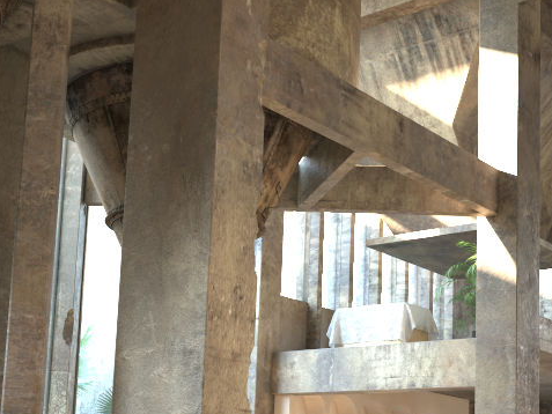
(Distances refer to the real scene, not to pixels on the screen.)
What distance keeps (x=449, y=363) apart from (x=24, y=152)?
8.04 m

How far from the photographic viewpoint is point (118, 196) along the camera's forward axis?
12.1 m

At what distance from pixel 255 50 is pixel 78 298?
21.0ft

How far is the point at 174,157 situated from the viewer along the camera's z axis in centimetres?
895

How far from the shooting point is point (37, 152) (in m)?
9.11

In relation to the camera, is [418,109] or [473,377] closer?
[473,377]

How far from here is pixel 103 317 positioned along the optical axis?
57632mm

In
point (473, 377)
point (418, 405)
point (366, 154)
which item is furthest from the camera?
point (418, 405)

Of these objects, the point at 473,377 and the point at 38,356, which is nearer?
the point at 38,356

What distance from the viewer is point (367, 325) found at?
661 inches

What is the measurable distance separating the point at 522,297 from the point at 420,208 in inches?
73.9

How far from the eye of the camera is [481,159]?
49.3 ft

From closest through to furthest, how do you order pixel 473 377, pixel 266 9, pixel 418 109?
pixel 266 9 < pixel 473 377 < pixel 418 109

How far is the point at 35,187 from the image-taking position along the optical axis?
29.6ft

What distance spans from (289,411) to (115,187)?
623 centimetres

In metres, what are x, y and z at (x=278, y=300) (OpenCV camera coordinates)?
(0.04, 1.60, 17.40)

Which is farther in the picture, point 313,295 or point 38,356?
point 313,295

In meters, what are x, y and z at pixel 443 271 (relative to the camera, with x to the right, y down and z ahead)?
(3.29, 1.28, 20.19)

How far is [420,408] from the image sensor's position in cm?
1992

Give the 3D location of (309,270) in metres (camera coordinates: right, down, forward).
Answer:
(0.60, 1.14, 18.38)

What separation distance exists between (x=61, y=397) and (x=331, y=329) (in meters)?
5.25

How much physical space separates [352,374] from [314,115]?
19.2 ft

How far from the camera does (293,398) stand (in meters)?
16.8
